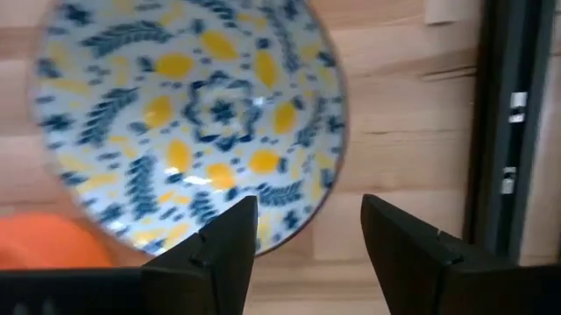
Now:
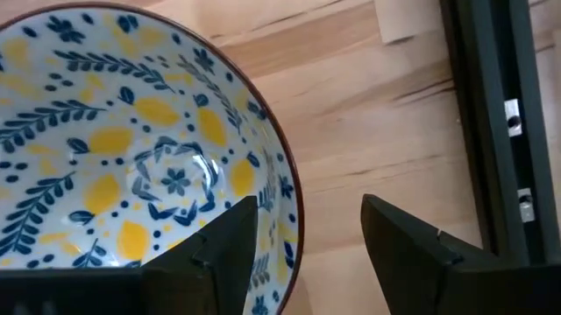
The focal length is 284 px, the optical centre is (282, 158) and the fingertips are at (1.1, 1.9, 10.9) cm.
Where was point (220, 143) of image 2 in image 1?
[269, 85]
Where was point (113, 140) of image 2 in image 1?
[176, 65]
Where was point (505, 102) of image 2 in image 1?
[514, 93]
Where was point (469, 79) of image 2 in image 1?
[490, 68]
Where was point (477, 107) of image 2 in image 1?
[491, 93]
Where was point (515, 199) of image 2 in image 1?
[501, 175]
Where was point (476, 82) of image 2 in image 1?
[496, 72]
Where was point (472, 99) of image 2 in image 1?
[489, 86]
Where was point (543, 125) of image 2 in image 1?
[539, 120]
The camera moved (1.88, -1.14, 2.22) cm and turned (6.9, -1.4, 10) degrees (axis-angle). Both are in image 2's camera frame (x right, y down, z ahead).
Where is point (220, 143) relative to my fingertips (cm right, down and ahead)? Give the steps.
In image 1: (269, 85)
Lens distortion: small
Corrected for the turn = (269, 85) rotated by (-6.9, 1.4, -10) degrees = (267, 123)
Parallax in x = 267 - 220 = 47 px
Pixels from centre = 267 - 282 = -15 px
Depth = (focal length · move right - pixels from centre · move ahead) / parallax = (284 · 1.88 - (-15) · 2.22) / 47 = (533.92 - (-33.3)) / 47 = 567.22 / 47 = 12.1 cm
Right of the camera = (x - centre x) · depth / focal length = (220 - 282) · 12.1 / 284 = -2.6 cm
Down from the camera = (y - centre y) · depth / focal length = (143 - 158) · 12.1 / 284 = -0.6 cm
Offset = (right, down, depth) - fingertips = (-2.6, -0.6, 12.1) - (1.1, 1.9, 10.9) = (-3.7, -2.5, 1.2) cm
Between the fingers? no
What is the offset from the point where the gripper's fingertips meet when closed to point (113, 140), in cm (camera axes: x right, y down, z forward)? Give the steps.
In image 1: (176, 65)
Lens distortion: small
Corrected for the turn = (176, 65) rotated by (-6.9, 1.4, -10) degrees = (176, 120)
Parallax in x = 176 - 113 = 63 px
Pixels from centre = 176 - 282 = -106 px
Depth = (focal length · move right - pixels from centre · move ahead) / parallax = (284 · 1.88 - (-106) · 2.22) / 63 = (533.92 - (-235.32)) / 63 = 769.24 / 63 = 12.2 cm
Right of the camera = (x - centre x) · depth / focal length = (113 - 282) · 12.2 / 284 = -7.3 cm
Down from the camera = (y - centre y) · depth / focal length = (140 - 158) · 12.2 / 284 = -0.8 cm
Offset = (right, down, depth) - fingertips = (-7.3, -0.8, 12.2) - (1.1, 1.9, 10.9) = (-8.4, -2.7, 1.3) cm
Between the fingers? no
